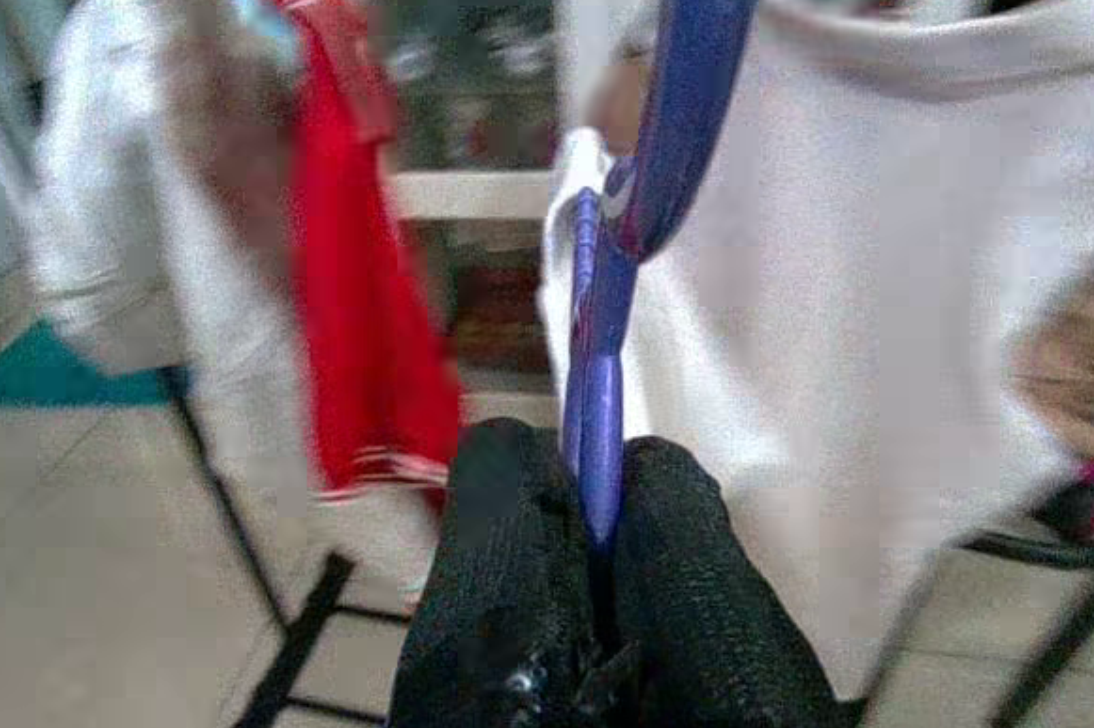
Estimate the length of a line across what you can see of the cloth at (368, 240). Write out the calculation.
Actual size ≈ 23.9 cm
Opposite edges: (346, 2), (391, 481)
Apparent size = √((391 − 346)² + (481 − 2)²) = 481 px
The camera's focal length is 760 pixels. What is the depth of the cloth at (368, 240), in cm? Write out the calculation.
Distance from the camera = focal length × actual size ÷ apparent size = 760 × 23.9 ÷ 481 = 37.8 cm
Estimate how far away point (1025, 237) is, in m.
0.329
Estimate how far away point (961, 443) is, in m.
0.391
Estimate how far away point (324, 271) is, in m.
0.346
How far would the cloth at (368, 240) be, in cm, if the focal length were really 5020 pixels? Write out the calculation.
Distance from the camera = focal length × actual size ÷ apparent size = 5020 × 23.9 ÷ 481 = 249.4 cm
